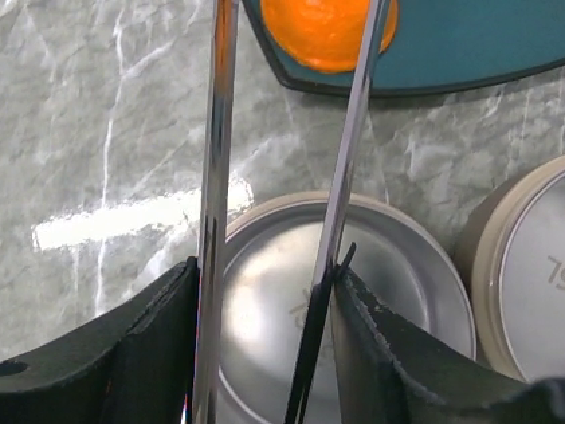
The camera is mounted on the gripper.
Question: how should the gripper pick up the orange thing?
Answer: gently, with a light squeeze

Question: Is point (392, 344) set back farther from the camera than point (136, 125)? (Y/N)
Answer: N

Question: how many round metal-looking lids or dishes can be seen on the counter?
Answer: there are two of them.

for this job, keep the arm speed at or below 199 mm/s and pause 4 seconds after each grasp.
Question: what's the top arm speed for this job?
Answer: the arm speed should stay at or below 199 mm/s.

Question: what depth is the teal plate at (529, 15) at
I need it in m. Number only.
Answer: 0.239

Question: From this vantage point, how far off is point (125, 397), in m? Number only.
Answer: 0.082

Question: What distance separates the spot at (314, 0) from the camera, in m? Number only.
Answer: 0.215

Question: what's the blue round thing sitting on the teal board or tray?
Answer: the round thing on the teal board or tray is orange, not blue.

